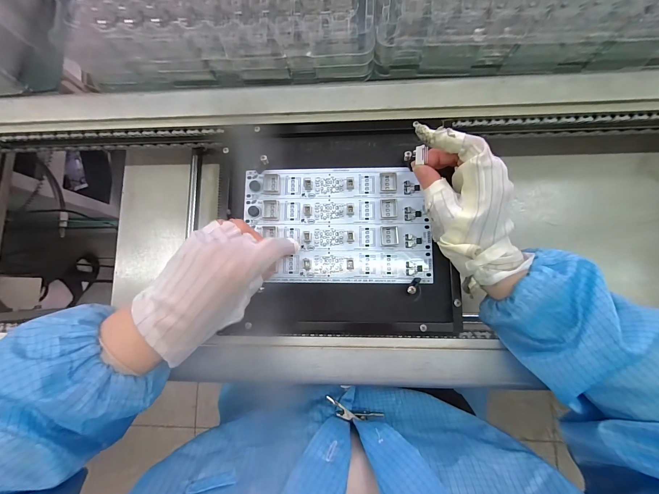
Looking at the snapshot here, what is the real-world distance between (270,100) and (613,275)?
0.55 metres

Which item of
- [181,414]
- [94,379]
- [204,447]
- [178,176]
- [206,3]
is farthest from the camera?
[181,414]

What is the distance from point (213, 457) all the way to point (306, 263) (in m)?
0.19

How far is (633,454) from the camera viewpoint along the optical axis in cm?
21.3

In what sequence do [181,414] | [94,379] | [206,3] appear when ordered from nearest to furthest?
[94,379], [206,3], [181,414]

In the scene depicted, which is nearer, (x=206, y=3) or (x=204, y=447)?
(x=204, y=447)

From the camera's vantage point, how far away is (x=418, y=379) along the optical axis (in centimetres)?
29.3

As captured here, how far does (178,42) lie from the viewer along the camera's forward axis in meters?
0.31

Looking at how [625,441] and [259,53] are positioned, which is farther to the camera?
[259,53]

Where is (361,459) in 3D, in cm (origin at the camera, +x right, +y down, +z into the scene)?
(2.7, 17.9, 24.4)

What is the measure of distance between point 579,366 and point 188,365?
34.0 cm

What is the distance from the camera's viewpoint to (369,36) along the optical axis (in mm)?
296

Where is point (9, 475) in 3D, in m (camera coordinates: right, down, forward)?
(-0.216, 0.154, 0.196)

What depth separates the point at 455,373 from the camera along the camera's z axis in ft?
0.95

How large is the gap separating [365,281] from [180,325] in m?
0.18

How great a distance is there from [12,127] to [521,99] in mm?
614

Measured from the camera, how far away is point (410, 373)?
0.29 meters

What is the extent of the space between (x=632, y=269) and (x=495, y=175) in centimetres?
36.2

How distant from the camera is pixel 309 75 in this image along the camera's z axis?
1.088 ft

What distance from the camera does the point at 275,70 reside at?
1.092 feet

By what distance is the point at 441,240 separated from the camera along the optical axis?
0.27 meters

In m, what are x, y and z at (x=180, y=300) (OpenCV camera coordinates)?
(-0.115, 0.041, 0.223)

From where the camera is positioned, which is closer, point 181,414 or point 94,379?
point 94,379
